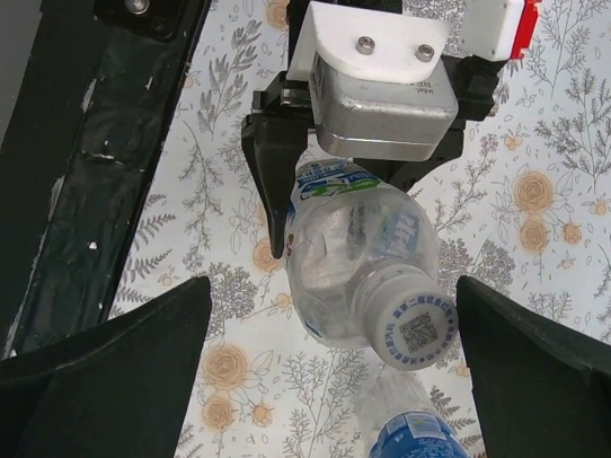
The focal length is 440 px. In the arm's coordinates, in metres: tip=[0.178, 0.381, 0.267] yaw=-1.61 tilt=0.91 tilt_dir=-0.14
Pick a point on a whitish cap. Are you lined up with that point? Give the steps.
Whitish cap: pixel (413, 325)
Where the gripper would land if lowered straight down: (326, 282)
Offset right in the image ≈ 0.023 m
Offset up in the image ≈ -0.010 m
Image right, in the arm's axes = (cos(yaw), sin(yaw)) = (cos(-1.61), sin(-1.61)) = (-0.039, -0.999)
Image up, in the arm's axes = (-sin(yaw), cos(yaw)) = (0.999, -0.039)
Move = offset right × image right + offset up × image up = 0.023 × (-0.039, -0.999) + (-0.010) × (0.999, -0.039) = (-0.011, -0.023) m
Target = tip + move = (0.178, 0.381) + (-0.011, -0.023) = (0.167, 0.358) m
Distance to move = √((-0.011)² + (-0.023)²) = 0.025 m
Lined up (within 0.02 m)? 0.025 ≥ 0.02, so no
